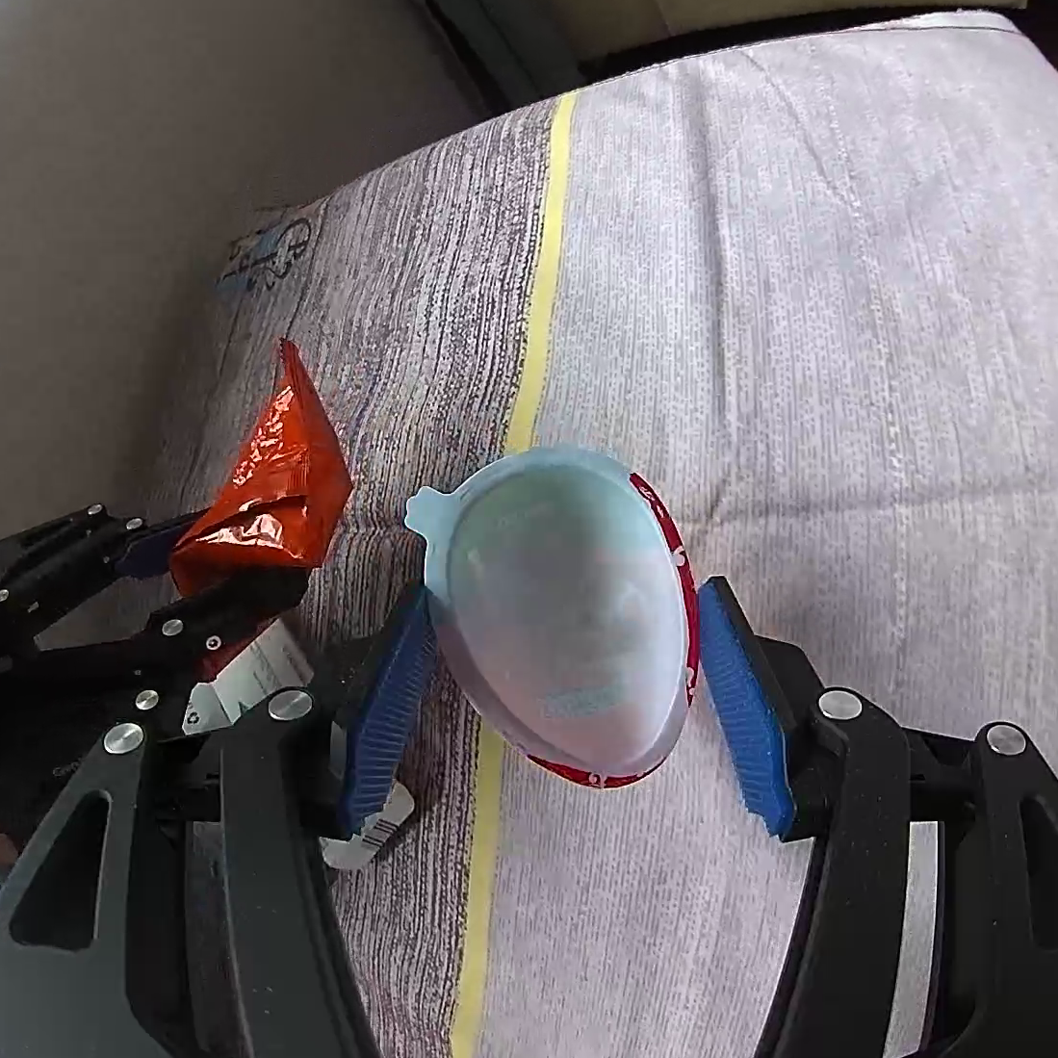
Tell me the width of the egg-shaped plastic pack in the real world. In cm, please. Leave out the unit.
5.3

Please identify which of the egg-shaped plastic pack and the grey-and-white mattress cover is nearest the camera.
egg-shaped plastic pack

